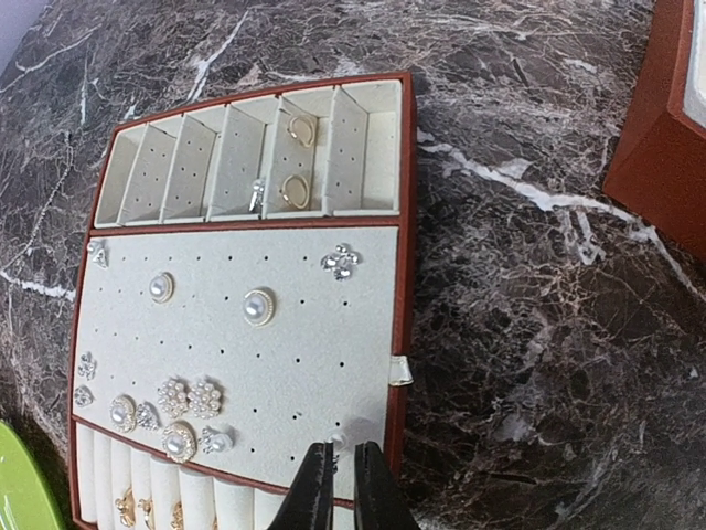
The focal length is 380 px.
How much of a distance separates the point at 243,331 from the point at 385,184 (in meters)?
0.074

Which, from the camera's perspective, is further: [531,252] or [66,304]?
[66,304]

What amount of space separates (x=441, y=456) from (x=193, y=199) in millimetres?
143

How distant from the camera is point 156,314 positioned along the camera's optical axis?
13.5 centimetres

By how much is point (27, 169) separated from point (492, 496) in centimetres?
38.3

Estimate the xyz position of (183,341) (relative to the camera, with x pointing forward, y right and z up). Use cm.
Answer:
(12.9, -5.9, -2.8)

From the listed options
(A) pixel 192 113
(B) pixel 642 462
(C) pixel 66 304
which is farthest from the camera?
(C) pixel 66 304

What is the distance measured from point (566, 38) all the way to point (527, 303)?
130 mm

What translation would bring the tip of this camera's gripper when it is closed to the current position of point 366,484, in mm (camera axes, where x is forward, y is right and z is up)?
(-22, 5, 5)

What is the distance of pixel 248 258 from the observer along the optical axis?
12.8cm

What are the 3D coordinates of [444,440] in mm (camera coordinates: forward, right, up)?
(120, 36, -61)

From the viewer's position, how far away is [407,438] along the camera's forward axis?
0.406 ft

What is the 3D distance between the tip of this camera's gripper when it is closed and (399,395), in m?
0.026

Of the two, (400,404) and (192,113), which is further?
(192,113)

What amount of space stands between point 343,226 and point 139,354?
9.6cm

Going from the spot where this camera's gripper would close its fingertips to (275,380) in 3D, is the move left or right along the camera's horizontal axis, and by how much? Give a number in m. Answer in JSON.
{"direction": "left", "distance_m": 0.022}

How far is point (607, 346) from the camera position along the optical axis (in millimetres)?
110

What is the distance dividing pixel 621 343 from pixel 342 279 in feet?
0.340

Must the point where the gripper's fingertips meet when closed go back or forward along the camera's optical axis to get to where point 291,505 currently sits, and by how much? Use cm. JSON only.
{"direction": "back", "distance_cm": 3.0}

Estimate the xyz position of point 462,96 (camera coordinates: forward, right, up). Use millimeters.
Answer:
(144, 51, 72)

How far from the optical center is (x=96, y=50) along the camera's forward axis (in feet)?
0.798

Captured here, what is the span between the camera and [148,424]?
0.125 meters

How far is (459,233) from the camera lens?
0.134 m

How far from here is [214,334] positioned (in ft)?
0.414

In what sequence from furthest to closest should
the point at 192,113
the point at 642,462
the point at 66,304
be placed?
the point at 66,304 → the point at 192,113 → the point at 642,462

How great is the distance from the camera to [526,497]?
107mm
